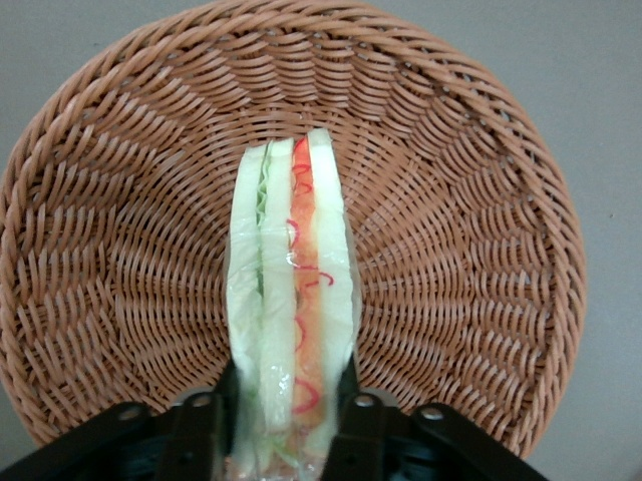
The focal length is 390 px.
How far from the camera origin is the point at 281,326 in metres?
0.143

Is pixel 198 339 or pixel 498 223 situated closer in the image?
pixel 498 223

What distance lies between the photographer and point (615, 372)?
0.855 feet

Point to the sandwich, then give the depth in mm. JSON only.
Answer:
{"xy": [295, 271], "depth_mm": 152}

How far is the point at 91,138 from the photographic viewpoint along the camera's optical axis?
0.185m

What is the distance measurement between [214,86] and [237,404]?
149mm

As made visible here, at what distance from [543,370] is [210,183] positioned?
0.666 ft

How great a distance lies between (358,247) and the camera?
225 mm

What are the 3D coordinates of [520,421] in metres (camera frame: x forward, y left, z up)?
(0.200, -0.101, -0.091)

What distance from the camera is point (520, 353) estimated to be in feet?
0.678

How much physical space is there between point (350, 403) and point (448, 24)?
0.211 meters

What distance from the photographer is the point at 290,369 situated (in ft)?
0.451

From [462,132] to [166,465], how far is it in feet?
0.587

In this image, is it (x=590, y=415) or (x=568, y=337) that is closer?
(x=568, y=337)

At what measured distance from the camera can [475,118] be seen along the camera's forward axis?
0.586 feet

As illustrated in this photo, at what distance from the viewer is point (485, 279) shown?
224mm

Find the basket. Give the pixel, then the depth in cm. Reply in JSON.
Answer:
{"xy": [121, 200], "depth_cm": 21.9}

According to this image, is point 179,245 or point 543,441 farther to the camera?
point 543,441

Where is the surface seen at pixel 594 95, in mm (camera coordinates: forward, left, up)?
(228, -160, 89)
